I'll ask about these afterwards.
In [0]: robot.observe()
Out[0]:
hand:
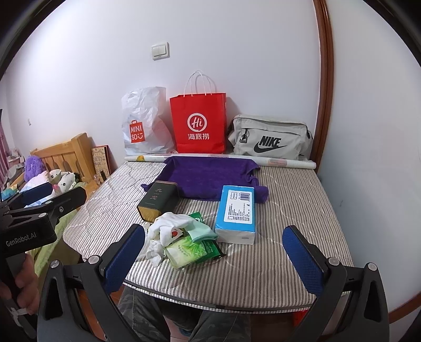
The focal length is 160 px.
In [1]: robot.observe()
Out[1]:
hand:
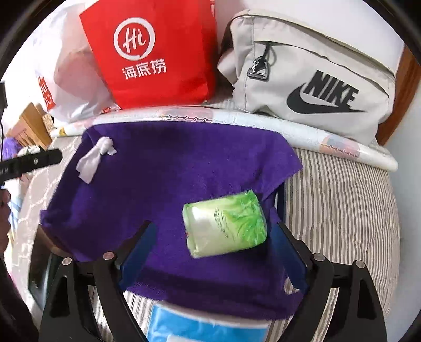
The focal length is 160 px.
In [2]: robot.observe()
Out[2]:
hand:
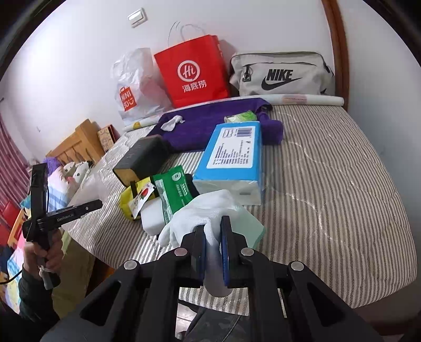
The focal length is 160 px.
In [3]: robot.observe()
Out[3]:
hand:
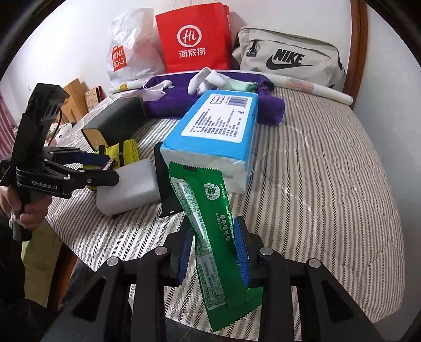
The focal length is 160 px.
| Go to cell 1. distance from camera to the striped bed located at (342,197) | 0.181 metres |
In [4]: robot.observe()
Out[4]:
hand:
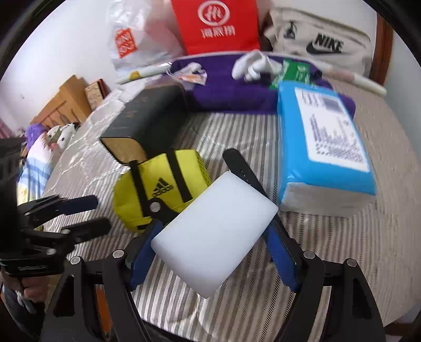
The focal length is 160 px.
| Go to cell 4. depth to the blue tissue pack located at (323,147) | 0.108 metres |
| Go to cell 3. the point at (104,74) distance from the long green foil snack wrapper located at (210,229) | 1.012 metres |
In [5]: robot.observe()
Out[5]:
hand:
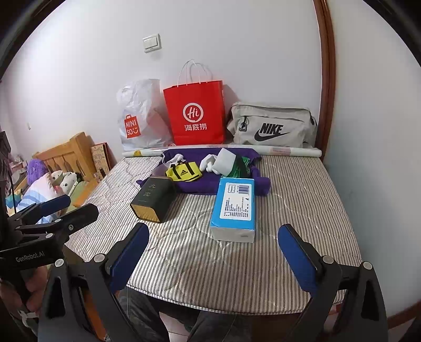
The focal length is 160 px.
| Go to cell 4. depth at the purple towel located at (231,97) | 0.212 metres |
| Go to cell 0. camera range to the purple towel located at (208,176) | 0.597 metres |
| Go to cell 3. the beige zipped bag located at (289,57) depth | 0.331 metres |
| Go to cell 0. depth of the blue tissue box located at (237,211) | 0.378 metres |
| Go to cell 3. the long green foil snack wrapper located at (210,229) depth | 0.105 metres |
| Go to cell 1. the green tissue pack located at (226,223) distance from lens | 0.148 metres |
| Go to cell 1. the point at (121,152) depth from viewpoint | 0.236 metres |
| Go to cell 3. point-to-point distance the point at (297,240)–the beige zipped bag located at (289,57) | 0.471 metres |
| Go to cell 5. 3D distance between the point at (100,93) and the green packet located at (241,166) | 0.898 metres |
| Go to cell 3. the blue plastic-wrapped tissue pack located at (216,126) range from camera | 0.168 metres |
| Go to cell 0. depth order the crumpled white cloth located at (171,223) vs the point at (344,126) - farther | The point at (344,126) |
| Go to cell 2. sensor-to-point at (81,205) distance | 0.213 metres |
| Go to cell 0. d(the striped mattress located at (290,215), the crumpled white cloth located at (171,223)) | 0.329 metres |
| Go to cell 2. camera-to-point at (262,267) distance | 0.064 metres |
